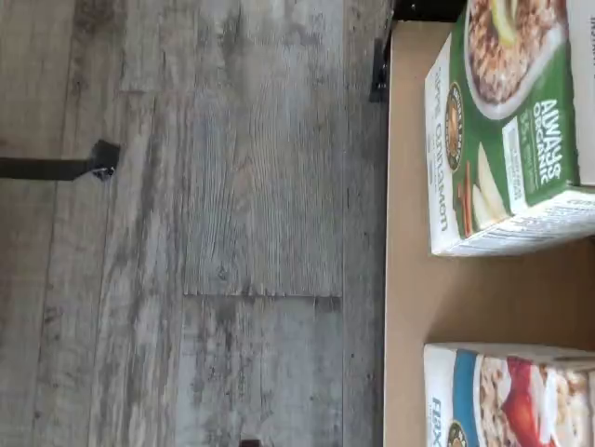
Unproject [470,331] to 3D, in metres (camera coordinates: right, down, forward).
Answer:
(0.112, 0.066, 0.380)

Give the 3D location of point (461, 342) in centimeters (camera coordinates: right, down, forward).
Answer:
(10.5, 7.3, 37.8)

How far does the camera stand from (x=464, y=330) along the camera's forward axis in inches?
14.95

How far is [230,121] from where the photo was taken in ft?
1.620

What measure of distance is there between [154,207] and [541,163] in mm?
352

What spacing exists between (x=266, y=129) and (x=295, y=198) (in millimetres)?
67

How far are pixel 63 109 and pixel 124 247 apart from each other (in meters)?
0.139

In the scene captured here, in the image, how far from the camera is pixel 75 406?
459 millimetres

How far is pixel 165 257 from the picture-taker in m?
0.475

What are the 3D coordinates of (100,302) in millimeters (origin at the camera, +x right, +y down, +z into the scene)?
(-171, 57, 472)

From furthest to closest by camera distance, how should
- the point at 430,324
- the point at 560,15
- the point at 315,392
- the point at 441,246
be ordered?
the point at 315,392 > the point at 430,324 > the point at 441,246 > the point at 560,15

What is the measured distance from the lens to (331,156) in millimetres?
485

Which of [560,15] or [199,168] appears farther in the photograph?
[199,168]

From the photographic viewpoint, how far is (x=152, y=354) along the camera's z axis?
46.3cm

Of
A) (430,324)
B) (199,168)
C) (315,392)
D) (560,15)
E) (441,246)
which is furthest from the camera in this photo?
(199,168)

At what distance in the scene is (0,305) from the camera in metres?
0.476

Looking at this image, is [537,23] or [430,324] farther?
[430,324]

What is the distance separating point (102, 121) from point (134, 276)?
14.2cm

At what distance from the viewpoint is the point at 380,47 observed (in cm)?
43.1

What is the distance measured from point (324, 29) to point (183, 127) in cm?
15.4

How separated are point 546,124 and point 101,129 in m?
0.402

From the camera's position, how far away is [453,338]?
37.9cm

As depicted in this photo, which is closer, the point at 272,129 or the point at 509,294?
the point at 509,294
